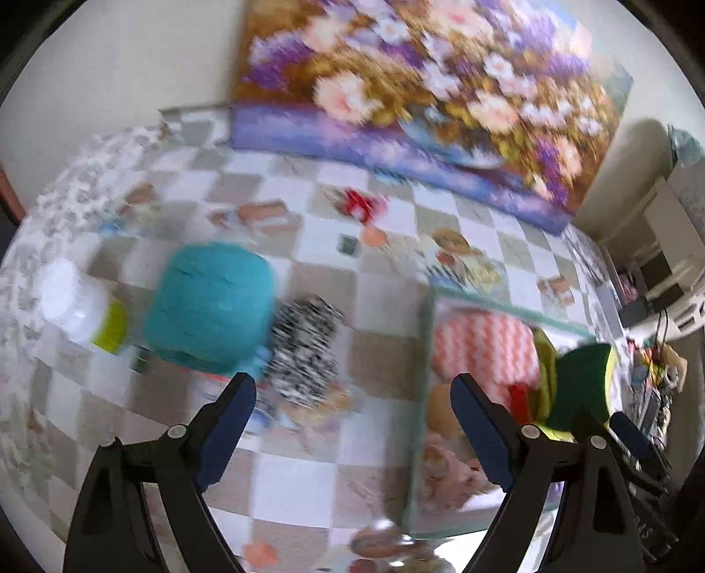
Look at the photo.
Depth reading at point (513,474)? I'd say 0.055 m.
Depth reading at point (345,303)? I'd say 0.258 m.
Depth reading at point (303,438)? I'd say 0.201 m.
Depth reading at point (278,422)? I'd say 0.202 m.
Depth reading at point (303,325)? I'd say 0.205 m.
